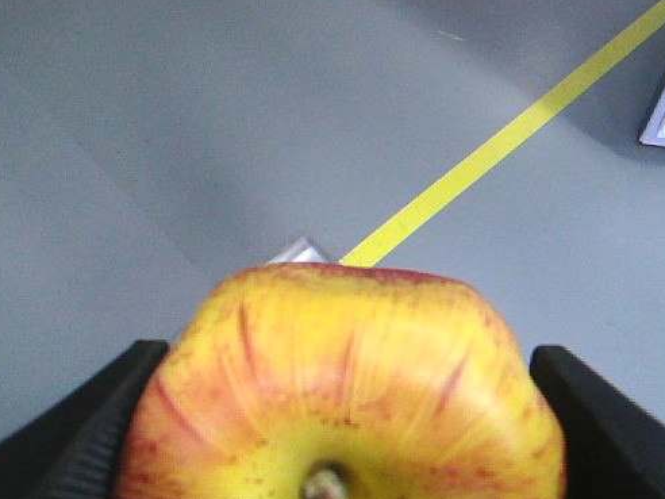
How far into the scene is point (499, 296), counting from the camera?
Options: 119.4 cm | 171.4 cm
119.4 cm
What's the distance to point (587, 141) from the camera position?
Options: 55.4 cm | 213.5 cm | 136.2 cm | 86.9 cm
136.2 cm
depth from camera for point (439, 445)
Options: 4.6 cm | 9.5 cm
9.5 cm
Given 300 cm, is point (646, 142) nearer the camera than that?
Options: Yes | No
Yes
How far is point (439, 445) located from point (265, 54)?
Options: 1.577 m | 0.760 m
1.577 m
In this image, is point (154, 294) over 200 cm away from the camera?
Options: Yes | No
No
